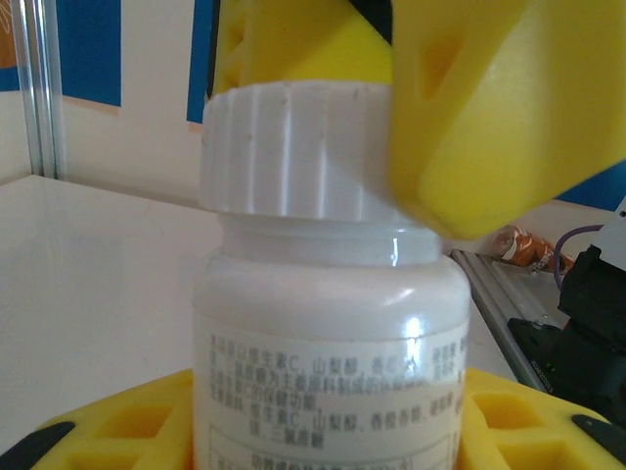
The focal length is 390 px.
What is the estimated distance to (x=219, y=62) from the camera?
3.50 inches

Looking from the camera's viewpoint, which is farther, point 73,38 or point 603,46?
point 73,38

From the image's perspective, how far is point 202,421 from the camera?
5.6cm

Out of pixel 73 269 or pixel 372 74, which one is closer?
pixel 372 74

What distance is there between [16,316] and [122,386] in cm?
13.3

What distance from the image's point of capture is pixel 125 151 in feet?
2.149

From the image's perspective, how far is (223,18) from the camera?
3.54 inches

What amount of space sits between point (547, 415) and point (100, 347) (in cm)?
35.1

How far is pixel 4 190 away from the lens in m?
0.553

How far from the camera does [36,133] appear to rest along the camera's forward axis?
62.7cm

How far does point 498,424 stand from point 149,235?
1.695 ft

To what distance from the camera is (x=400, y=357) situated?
0.157 feet

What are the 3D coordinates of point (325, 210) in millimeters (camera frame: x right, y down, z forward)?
(1, -3, 47)

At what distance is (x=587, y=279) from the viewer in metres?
0.353

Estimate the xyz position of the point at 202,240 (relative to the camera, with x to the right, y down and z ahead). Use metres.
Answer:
(-0.153, 0.008, 0.533)

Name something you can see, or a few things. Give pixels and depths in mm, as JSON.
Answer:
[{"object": "white bottle", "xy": [329, 362], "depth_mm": 47}]

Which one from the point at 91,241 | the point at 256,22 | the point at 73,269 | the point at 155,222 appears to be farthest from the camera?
the point at 155,222

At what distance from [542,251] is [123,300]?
0.615m
